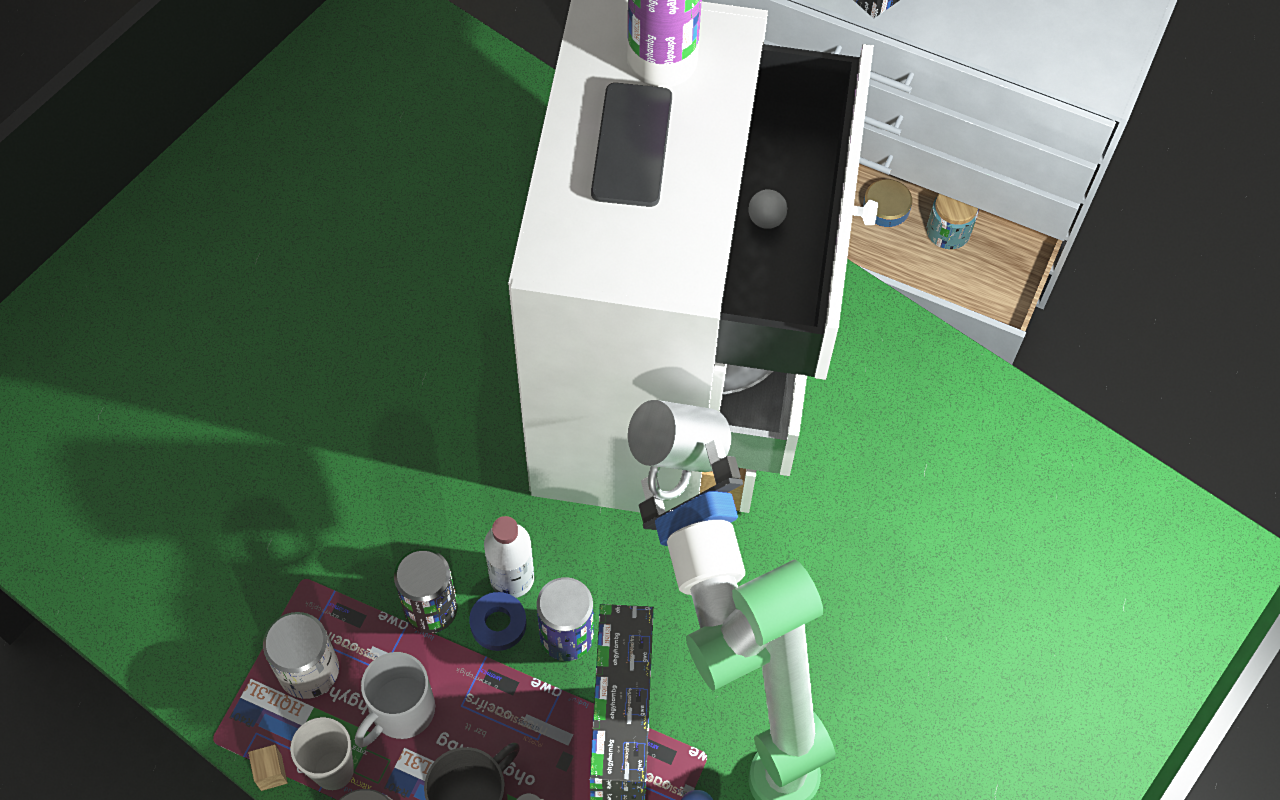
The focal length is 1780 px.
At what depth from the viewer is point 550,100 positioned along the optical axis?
1.894 metres

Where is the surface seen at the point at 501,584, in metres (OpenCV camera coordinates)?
(-0.169, 0.225, 2.169)

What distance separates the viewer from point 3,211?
2273 millimetres

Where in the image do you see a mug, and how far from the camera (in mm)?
[395,698], 2142 mm

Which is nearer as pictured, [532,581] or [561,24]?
[532,581]

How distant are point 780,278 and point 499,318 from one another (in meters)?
0.553

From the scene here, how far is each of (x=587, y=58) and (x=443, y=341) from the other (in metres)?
0.570

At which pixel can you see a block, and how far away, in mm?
(267, 767), 2060 mm

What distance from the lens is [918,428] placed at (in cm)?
231.9

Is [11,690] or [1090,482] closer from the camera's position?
[1090,482]

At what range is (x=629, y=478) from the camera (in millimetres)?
2170

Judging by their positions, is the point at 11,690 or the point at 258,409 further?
the point at 11,690

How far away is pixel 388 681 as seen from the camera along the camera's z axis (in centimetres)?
214.8

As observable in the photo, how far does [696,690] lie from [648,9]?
2.734 ft

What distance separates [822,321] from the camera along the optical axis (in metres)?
1.820

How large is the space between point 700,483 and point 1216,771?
1.226 meters

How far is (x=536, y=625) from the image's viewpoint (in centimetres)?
219.2

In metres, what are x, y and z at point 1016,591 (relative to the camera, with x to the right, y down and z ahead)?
(0.470, 0.239, 2.221)

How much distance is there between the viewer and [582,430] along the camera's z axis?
2.068 m
